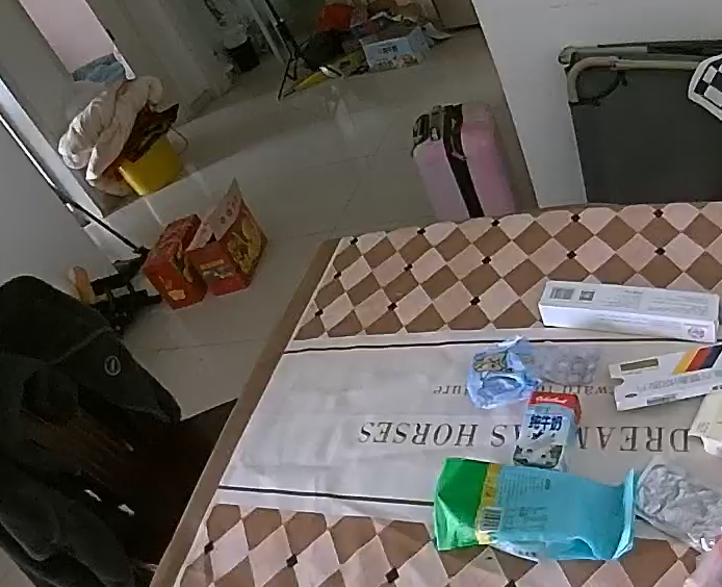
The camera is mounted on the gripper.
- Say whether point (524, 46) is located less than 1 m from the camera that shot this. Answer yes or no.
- no
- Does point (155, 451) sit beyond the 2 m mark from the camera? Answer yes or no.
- no
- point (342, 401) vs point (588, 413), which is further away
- point (342, 401)
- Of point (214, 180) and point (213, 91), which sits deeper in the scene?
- point (213, 91)
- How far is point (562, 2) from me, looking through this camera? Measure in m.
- about 1.33 m
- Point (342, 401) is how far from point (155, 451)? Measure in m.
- about 0.79 m
